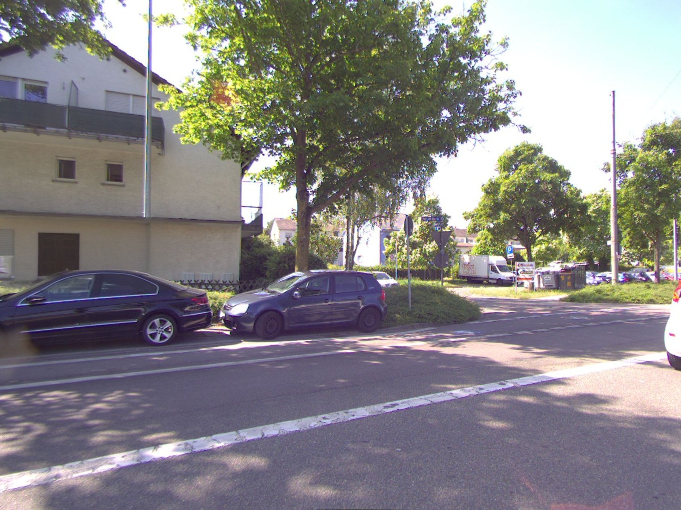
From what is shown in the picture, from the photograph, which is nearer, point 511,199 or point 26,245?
point 26,245

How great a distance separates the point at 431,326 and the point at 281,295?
3.93 m

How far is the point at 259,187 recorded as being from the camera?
20111 millimetres

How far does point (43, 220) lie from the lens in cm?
1629

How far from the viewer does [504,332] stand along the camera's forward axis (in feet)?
30.4

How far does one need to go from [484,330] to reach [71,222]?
15.6 meters

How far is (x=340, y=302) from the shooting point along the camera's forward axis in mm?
10144

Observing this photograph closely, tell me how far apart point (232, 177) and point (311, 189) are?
6.59 metres

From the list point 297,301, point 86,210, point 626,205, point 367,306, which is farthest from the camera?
point 626,205

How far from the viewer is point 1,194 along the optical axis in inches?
624

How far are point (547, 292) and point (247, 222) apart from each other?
1714cm

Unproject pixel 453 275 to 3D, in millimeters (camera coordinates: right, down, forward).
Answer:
(13697, 2424, 50006)

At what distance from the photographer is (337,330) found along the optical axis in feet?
33.8

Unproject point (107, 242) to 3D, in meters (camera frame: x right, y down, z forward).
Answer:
(-9.15, -0.46, 16.99)

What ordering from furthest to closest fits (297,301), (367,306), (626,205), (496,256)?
1. (496,256)
2. (626,205)
3. (367,306)
4. (297,301)

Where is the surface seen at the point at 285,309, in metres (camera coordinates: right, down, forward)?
(-1.23, 1.19, 9.62)

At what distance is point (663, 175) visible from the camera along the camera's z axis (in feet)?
74.4

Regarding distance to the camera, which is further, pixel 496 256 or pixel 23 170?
pixel 496 256

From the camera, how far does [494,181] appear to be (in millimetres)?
27224

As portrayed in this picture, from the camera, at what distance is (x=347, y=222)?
2114cm

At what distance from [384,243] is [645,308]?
3412 centimetres

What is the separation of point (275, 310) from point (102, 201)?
441 inches

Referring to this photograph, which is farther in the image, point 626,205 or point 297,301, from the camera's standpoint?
point 626,205
